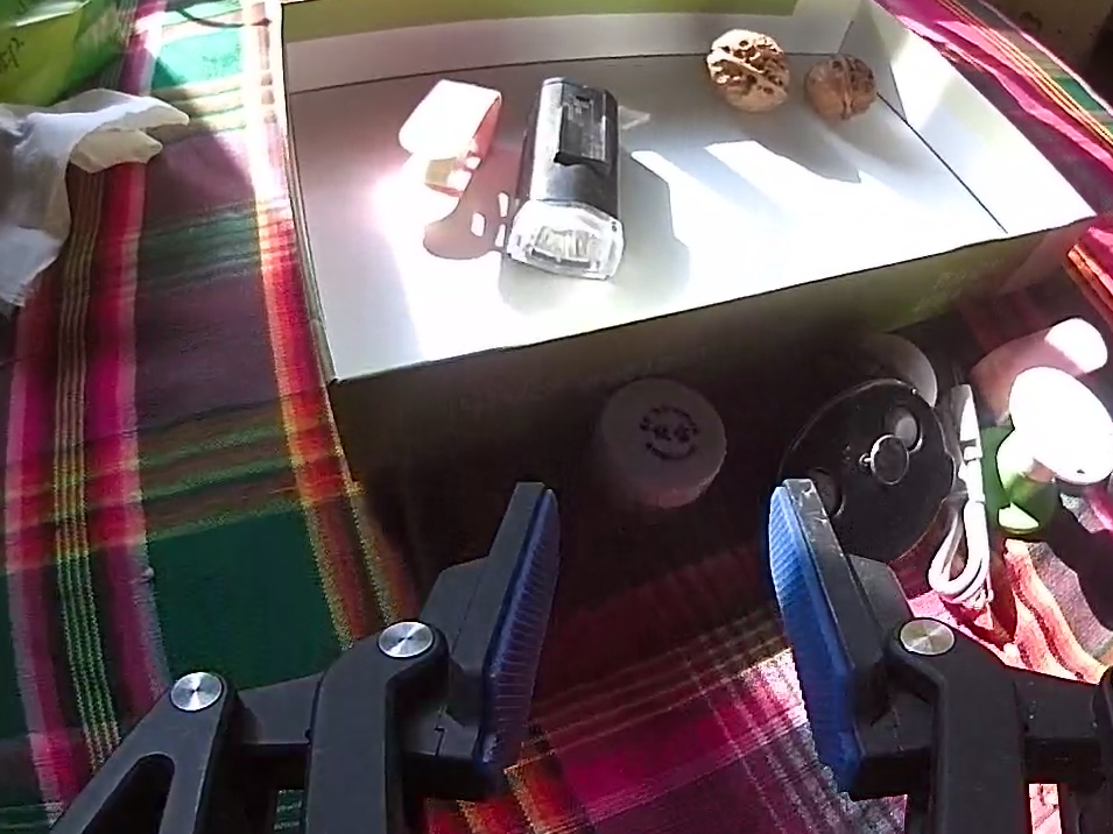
Q1. At what distance from the camera does the black flashlight @ <570, 171> appear?
A: 10cm
B: 18cm
A1. B

Q2. Of the pink case @ <450, 119> and the shallow white box @ <652, 20>, which sits deeper in the scene?
A: the shallow white box
B: the pink case
A2. A

Q3. width of the round pinkish disc @ <660, 442>?
A: 3cm
B: 1cm
A3. A

Q4. What is the depth value of the round pinkish disc @ <660, 442>?
A: 14cm
B: 8cm
C: 5cm
A4. A

Q5. If I'm looking through this camera, how far away is the green-and-white small fan @ <1054, 436>?
A: 120cm
B: 60cm
C: 31cm
D: 15cm
A5. D

